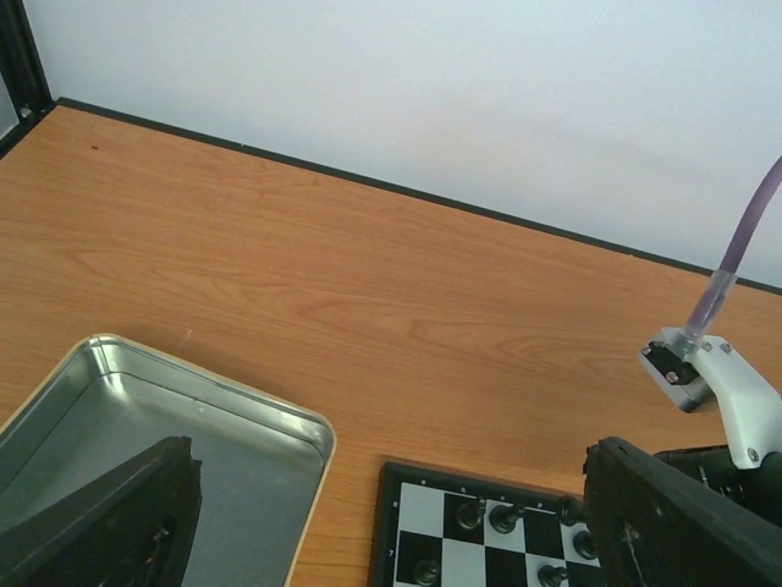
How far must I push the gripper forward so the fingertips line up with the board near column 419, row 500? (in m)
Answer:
0.179m
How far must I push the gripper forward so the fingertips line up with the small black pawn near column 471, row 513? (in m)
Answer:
0.172m
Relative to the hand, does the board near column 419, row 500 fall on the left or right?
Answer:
Right
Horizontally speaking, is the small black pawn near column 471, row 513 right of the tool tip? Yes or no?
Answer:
Yes
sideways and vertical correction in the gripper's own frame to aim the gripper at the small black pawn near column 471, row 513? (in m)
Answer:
0.056m right; 0.212m down
